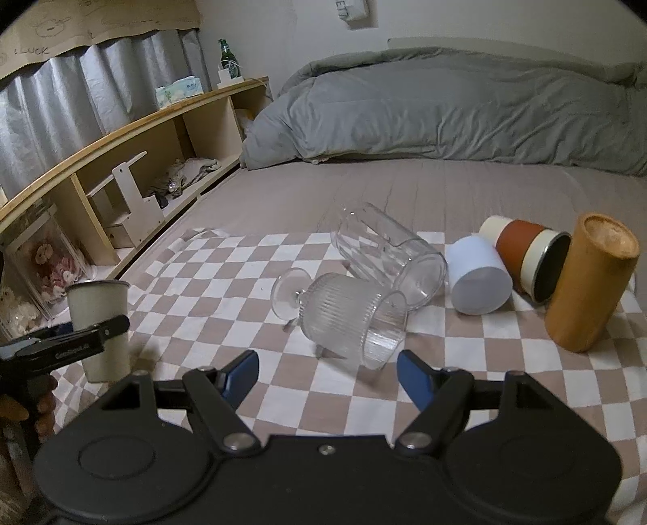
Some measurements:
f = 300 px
Measured from the camera, the spot at column 512, row 200 is 585 millimeters away.
As for the spot at column 512, row 322 and the spot at column 546, row 356, the farther away is the spot at column 512, row 322.
From the lens, the spot at column 523, row 357 is about 236 millimeters away.
The spot at column 582, row 313 has a depth from the camera of 195 millimeters.
The spot at column 523, row 357 lies at a distance from the spot at column 512, row 200 of about 493 millimeters.
The spot at column 94, row 241 appears at a camera distance of 548 millimeters.
